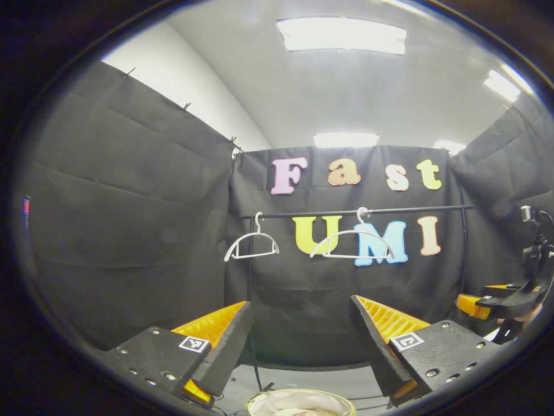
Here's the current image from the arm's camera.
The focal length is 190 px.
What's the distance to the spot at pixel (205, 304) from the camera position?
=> 0.988 m
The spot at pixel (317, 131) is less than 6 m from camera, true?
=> Yes
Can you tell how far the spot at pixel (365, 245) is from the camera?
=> 1.019 m
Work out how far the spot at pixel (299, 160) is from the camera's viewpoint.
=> 1.426 m
